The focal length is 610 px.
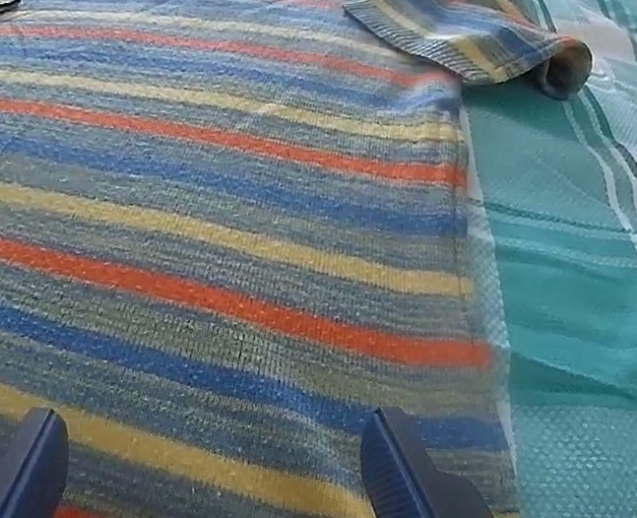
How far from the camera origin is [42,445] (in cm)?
9.2

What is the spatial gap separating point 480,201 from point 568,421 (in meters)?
0.100

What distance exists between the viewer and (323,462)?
14.8 cm

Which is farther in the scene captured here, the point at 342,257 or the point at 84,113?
the point at 84,113

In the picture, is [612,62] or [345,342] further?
[612,62]

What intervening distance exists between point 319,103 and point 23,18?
185mm

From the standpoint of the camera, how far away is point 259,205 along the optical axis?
210 millimetres

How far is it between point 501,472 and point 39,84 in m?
0.242

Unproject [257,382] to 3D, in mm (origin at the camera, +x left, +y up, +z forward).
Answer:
(16, -33, 160)

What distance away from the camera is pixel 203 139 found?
232 millimetres

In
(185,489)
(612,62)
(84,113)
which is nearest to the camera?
(185,489)

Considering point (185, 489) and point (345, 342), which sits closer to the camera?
point (185, 489)

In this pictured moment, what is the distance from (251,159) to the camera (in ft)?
0.748

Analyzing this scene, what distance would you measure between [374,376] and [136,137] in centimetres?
13.2

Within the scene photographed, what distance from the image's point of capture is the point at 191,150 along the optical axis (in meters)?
0.225

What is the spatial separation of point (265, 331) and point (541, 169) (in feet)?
0.536

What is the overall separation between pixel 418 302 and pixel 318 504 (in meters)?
0.075

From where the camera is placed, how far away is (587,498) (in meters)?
0.156

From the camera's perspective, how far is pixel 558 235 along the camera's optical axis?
234mm

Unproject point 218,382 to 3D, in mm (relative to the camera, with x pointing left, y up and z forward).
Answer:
(26, -33, 158)

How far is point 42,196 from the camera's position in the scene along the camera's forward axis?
194mm

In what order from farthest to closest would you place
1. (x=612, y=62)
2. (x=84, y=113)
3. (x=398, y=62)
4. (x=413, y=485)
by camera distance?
(x=612, y=62)
(x=398, y=62)
(x=84, y=113)
(x=413, y=485)

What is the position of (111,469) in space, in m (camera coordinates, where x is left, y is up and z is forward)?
(0.049, -0.052, 0.135)
